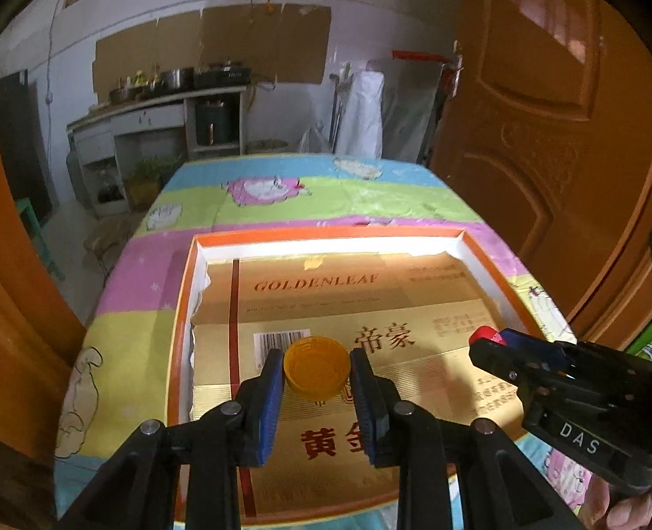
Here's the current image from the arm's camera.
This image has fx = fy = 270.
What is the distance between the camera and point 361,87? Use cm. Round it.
It's 114 cm away.
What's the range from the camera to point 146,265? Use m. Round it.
About 0.24 m from the camera.
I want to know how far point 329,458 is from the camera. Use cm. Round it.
It's 13 cm away.
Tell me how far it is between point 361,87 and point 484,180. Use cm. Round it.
Looks like 80 cm.
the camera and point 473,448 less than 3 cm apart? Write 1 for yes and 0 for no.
0
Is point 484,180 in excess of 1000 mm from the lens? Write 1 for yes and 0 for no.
0
